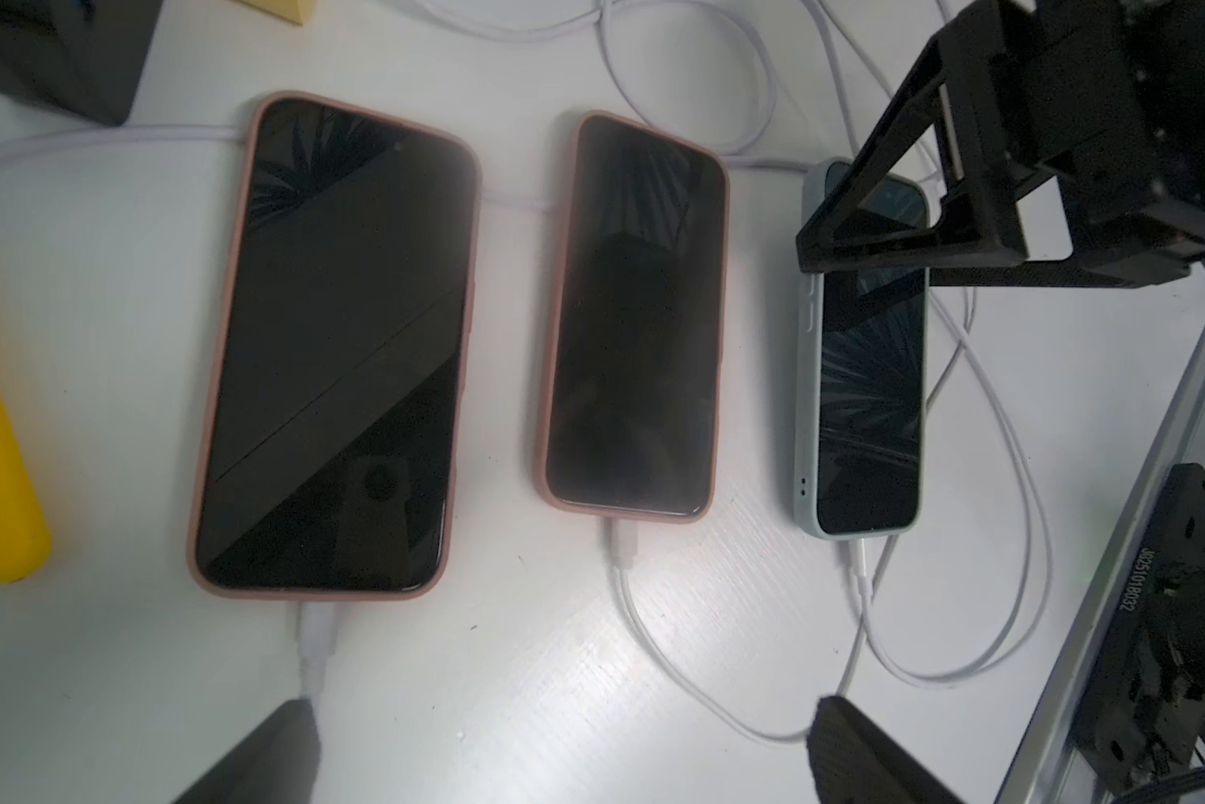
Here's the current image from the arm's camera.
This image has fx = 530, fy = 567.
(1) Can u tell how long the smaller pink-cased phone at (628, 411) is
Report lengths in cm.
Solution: ~14.9 cm
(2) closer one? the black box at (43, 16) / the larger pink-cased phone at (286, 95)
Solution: the black box
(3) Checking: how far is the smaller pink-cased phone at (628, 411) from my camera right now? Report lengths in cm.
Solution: ~20.2 cm
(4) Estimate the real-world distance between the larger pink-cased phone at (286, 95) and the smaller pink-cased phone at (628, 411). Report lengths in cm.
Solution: ~15.2 cm
